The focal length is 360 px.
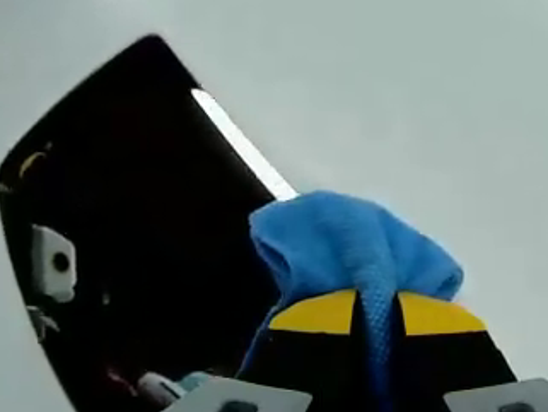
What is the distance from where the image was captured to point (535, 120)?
0.147 metres

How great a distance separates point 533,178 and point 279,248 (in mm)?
121

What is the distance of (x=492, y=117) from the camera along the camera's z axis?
0.502 feet

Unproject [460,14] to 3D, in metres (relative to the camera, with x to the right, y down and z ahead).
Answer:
(0.113, -0.117, 0.179)

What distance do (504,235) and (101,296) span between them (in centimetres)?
18.7

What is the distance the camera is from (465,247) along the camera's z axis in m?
0.137

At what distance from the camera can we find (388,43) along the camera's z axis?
180mm

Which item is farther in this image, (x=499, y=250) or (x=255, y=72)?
(x=255, y=72)

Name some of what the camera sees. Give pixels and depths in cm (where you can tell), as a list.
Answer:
- blue wad (354,252): 12.1 cm
- mirror (116,211)

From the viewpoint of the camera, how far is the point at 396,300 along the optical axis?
0.105 meters

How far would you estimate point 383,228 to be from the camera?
12.4 cm

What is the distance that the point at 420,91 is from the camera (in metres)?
0.166

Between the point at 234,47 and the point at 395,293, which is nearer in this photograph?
the point at 395,293

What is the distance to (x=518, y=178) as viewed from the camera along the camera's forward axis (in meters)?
0.140

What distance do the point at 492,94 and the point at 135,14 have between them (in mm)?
253

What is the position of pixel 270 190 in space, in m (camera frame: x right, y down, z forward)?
(-0.001, -0.007, 0.158)

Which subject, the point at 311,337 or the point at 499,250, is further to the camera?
the point at 499,250

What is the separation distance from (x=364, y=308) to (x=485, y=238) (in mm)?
71
